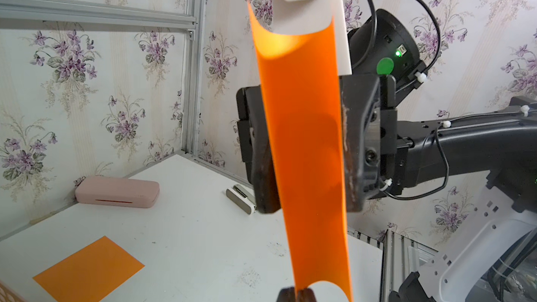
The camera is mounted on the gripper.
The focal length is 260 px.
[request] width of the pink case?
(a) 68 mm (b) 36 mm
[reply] a
